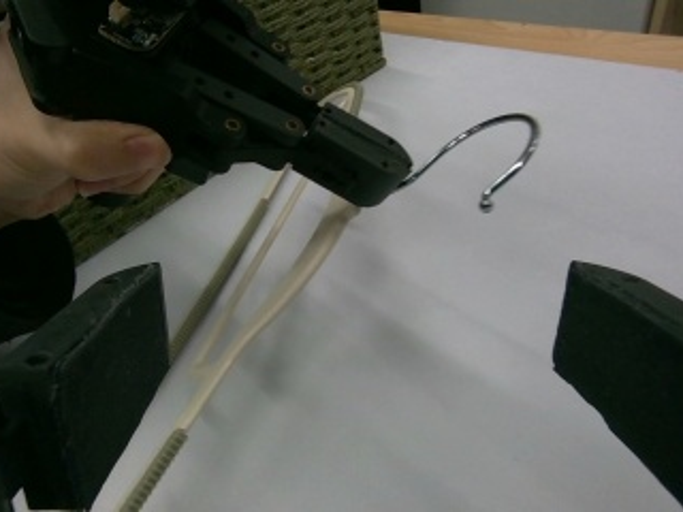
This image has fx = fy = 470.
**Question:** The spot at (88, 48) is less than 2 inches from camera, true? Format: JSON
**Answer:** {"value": false}

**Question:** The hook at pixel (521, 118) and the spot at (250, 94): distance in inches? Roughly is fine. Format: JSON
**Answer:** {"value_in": 9}

